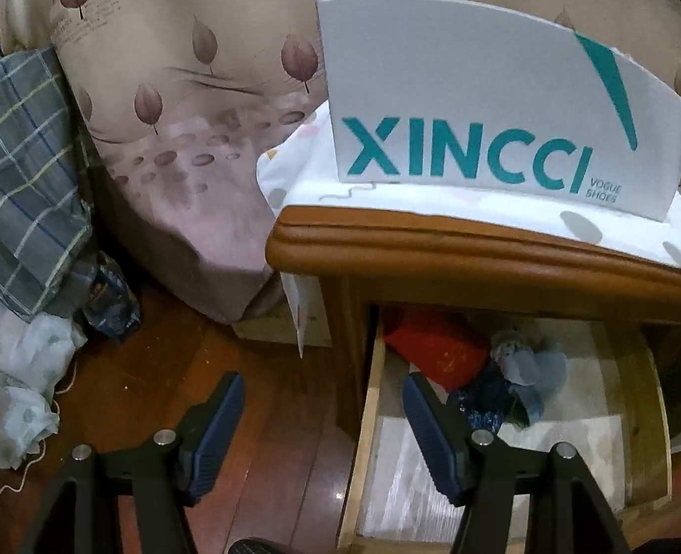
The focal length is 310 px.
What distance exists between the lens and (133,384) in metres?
0.619

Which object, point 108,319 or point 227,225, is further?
point 108,319

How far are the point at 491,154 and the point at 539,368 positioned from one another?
0.759 ft

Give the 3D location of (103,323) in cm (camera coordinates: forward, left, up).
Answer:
(66.7, 66.5, -12.2)

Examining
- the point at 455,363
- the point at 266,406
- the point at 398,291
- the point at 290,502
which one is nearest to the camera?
the point at 398,291

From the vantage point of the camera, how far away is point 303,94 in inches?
17.83

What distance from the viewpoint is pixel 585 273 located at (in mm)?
135

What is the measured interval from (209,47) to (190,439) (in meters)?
0.540

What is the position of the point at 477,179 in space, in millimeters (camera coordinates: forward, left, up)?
(172, -86, 61)

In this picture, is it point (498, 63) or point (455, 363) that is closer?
point (498, 63)

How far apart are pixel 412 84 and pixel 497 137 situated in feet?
0.189

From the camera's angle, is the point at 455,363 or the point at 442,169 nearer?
the point at 442,169

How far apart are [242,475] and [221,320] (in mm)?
334

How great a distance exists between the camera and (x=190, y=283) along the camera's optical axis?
626mm

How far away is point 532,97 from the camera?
12.5cm

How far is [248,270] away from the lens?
1.689ft

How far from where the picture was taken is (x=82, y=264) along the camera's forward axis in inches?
20.94

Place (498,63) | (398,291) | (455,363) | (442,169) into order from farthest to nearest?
(455,363) > (398,291) > (442,169) > (498,63)

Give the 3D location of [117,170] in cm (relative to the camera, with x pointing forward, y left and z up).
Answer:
(47.3, 44.7, 22.4)

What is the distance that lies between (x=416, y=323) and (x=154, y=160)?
54.6cm

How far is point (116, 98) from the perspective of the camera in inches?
15.27

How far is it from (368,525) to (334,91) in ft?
1.134

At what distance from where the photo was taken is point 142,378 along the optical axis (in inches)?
24.89
